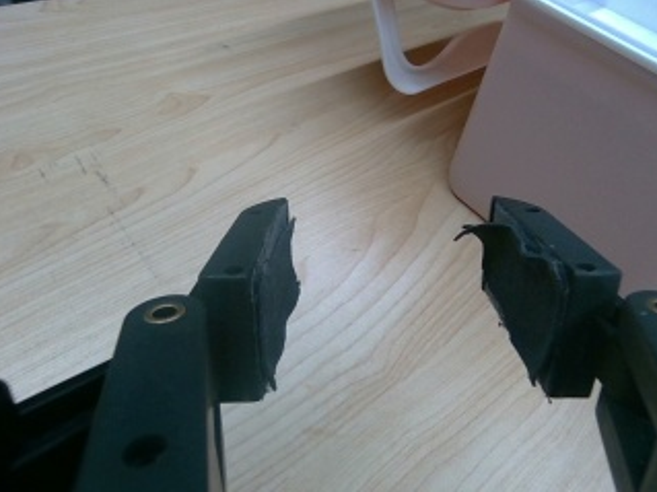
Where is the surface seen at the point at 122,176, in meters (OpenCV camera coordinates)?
(-0.121, -0.042, 0.273)

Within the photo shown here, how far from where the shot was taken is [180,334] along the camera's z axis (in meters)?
0.070

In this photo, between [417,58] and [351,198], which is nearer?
[351,198]

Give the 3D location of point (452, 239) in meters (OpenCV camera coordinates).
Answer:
(0.075, -0.004, 0.265)

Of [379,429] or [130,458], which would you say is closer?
[130,458]

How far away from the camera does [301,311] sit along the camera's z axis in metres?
0.228

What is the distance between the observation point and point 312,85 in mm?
351

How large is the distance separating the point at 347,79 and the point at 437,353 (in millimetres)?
239

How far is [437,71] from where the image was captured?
30.7 cm

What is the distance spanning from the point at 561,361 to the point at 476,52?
0.316 metres

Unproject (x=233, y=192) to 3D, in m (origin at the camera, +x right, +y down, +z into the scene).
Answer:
(-0.056, -0.032, 0.273)

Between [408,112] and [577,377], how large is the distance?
292 millimetres

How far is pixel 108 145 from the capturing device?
0.288 metres

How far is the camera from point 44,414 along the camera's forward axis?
6.7 centimetres

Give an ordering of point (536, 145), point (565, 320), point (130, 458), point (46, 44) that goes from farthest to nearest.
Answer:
1. point (46, 44)
2. point (536, 145)
3. point (565, 320)
4. point (130, 458)

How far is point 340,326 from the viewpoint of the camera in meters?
0.225

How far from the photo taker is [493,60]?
0.219 meters

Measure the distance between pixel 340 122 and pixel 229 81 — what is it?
0.304ft

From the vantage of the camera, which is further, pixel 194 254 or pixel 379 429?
pixel 194 254

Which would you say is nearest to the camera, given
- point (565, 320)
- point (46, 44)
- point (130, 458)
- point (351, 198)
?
point (130, 458)

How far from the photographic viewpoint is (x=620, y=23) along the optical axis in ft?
0.791

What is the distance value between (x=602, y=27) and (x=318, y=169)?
172 millimetres

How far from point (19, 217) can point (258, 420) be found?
0.171 metres
